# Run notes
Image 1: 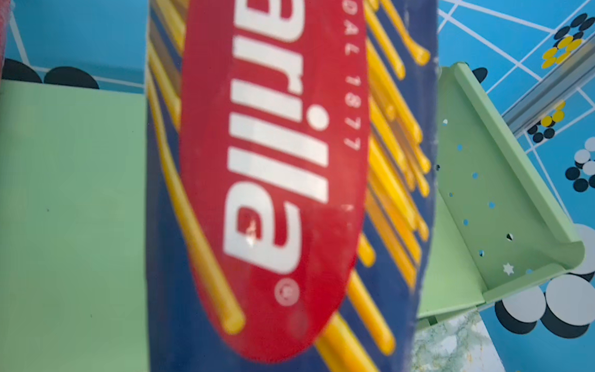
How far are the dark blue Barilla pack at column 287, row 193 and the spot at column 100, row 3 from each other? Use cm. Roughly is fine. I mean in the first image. About 38 cm
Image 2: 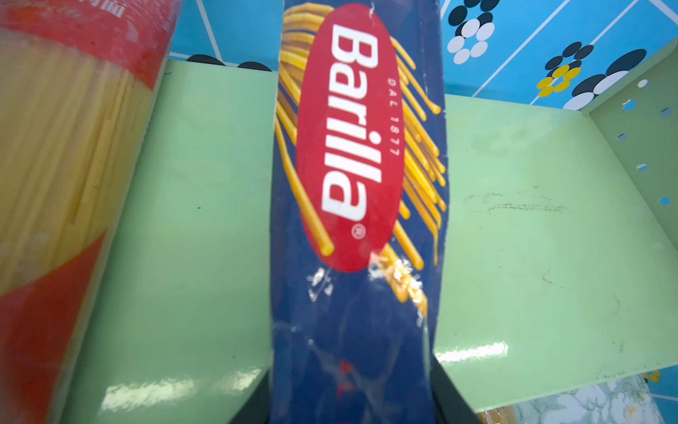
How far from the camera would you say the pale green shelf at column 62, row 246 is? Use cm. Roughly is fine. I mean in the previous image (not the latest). About 19 cm
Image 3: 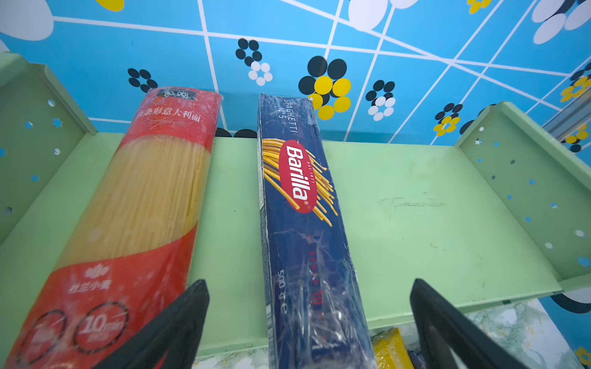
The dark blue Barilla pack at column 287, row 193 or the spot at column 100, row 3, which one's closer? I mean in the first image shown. The dark blue Barilla pack at column 287, row 193
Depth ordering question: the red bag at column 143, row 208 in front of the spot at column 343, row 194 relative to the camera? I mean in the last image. Yep
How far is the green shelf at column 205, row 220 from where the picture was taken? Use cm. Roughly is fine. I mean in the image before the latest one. About 12 cm
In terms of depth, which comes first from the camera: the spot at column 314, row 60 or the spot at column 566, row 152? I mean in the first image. The spot at column 314, row 60
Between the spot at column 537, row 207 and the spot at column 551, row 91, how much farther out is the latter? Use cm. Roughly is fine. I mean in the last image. About 19 cm
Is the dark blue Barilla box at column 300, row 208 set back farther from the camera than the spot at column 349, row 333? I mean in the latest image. Yep
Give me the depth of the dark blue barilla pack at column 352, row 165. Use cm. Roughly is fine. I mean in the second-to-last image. About 7 cm
